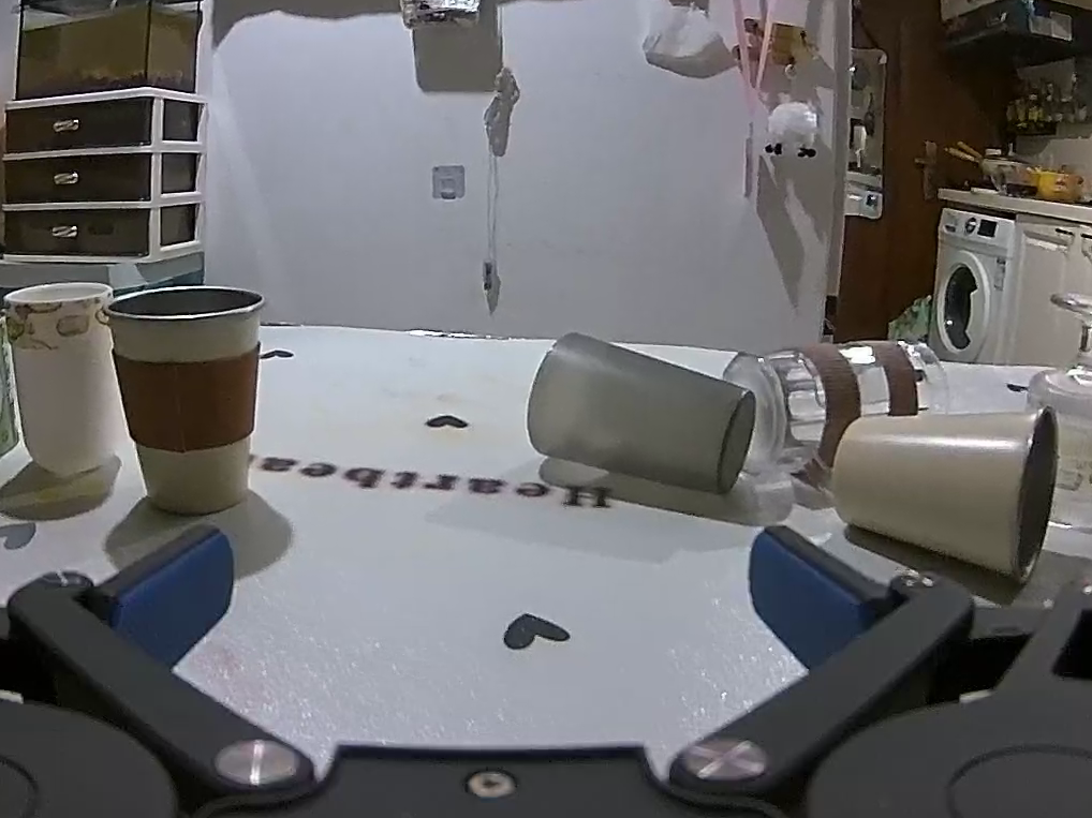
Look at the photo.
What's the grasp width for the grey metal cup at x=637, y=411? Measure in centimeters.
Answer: 6.5 centimeters
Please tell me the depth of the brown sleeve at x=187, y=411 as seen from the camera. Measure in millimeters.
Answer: 336 millimeters
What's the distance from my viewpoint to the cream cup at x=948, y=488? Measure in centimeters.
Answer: 29.5 centimeters
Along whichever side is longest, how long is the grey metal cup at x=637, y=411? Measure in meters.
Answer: 0.117 meters
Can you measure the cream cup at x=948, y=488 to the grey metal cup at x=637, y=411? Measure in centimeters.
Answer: 16.2 centimeters
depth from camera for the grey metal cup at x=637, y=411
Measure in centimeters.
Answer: 40.0 centimeters
